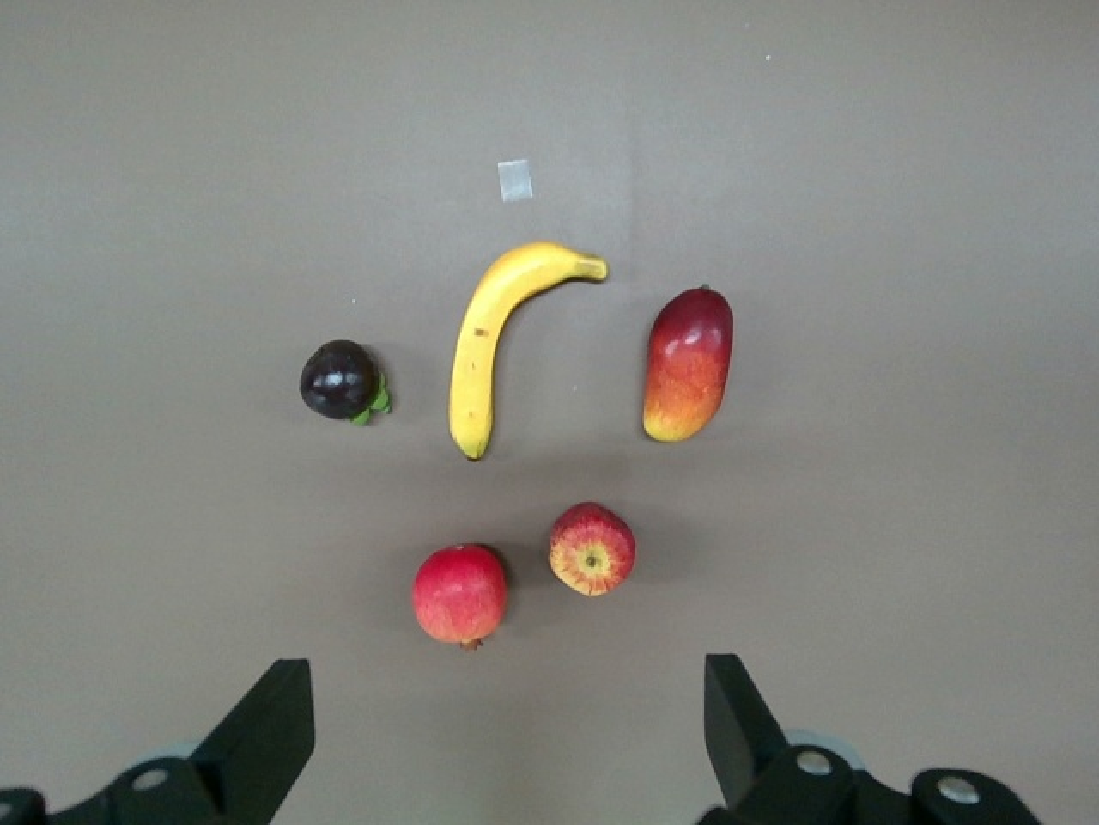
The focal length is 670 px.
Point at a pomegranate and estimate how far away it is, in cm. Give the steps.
Pixel: (462, 593)
Edge pixels: (460, 545), (460, 645)
Span in the image = 645 − 545 = 100 px
True span ≈ 7.9 cm
Distance = focal length × true span ÷ span in the image = 670 × 7.9 ÷ 100 = 52.9 cm
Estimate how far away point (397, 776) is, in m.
0.62
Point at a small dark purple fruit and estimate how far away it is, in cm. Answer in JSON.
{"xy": [340, 380], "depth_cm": 50.5}
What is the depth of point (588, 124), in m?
0.52
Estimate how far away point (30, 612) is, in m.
0.60
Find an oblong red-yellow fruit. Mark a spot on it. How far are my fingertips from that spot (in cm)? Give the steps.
Where the fingertips would meet: at (513, 671), depth ≈ 16.4 cm
Oblong red-yellow fruit: at (687, 365), depth ≈ 49.3 cm
Ahead = object depth − fingertip depth = 49.3 − 16.4 = 32.9 cm
Right of the fingertips ≈ 10.9 cm
Down from the fingertips ≈ -10.3 cm
Straight-line distance = √(ahead² + right² + down²) = √(32.9² + 10.9² + (-10.3)²) = 36.2 cm
